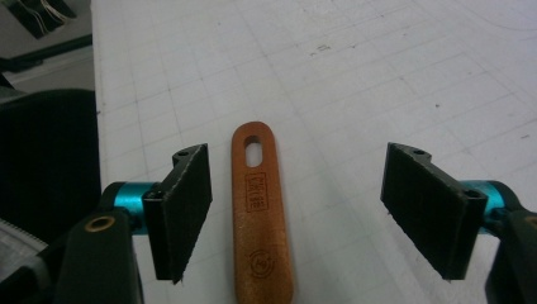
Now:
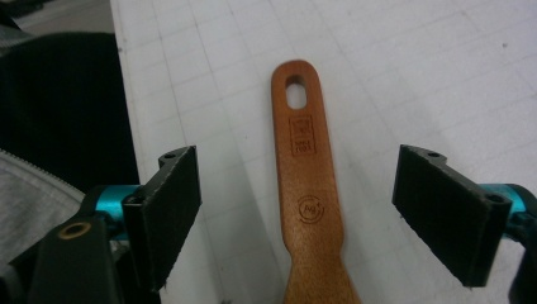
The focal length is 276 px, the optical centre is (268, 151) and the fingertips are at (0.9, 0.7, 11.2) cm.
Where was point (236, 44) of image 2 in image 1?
[203, 108]
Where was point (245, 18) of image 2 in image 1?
[212, 84]
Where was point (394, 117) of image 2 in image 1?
[343, 172]
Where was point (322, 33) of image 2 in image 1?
[280, 96]
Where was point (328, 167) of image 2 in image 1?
[279, 222]
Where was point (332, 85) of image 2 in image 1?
[287, 144]
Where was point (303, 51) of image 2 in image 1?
[262, 113]
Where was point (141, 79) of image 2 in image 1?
[115, 139]
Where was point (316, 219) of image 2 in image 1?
[266, 273]
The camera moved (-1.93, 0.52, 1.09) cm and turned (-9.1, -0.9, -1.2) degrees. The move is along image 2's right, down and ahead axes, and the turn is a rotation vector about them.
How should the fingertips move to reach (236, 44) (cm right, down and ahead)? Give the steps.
Match in image 1: (203, 108)
Lens distortion: small
Corrected for the turn = (203, 108) rotated by (9.1, 0.9, 1.2) degrees = (207, 60)
Disparity in x = 207 - 236 = -29 px
Pixels from centre = 207 - 268 = -61 px
Depth = (focal length * move right - pixels from centre * move ahead) / disparity = (276 * (-1.93) - (-61) * 1.09) / (-29) = (-532.68 - (-66.49)) / (-29) = -466.19 / (-29) = 16.1 cm
Right of the camera = (x - centre x) * depth / focal length = (236 - 268) * 16.1 / 276 = -1.9 cm
Down from the camera = (y - centre y) * depth / focal length = (44 - 151) * 16.1 / 276 = -6.2 cm
Offset = (right, down, depth) - fingertips = (-1.9, -6.2, 16.1) - (0.9, 0.7, 11.2) = (-2.8, -6.9, 4.9) cm
Would the fingertips close on that exact spot? no
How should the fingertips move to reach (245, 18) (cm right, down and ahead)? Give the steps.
Match in image 1: (212, 84)
Lens distortion: small
Corrected for the turn = (212, 84) rotated by (9.1, 0.9, 1.2) degrees = (216, 34)
Disparity in x = 216 - 245 = -29 px
Pixels from centre = 216 - 268 = -52 px
Depth = (focal length * move right - pixels from centre * move ahead) / disparity = (276 * (-1.93) - (-52) * 1.09) / (-29) = (-532.68 - (-56.68)) / (-29) = -476 / (-29) = 16.4 cm
Right of the camera = (x - centre x) * depth / focal length = (245 - 268) * 16.4 / 276 = -1.4 cm
Down from the camera = (y - centre y) * depth / focal length = (18 - 151) * 16.4 / 276 = -7.9 cm
Offset = (right, down, depth) - fingertips = (-1.4, -7.9, 16.4) - (0.9, 0.7, 11.2) = (-2.3, -8.6, 5.2) cm
Would the fingertips close on that exact spot? no
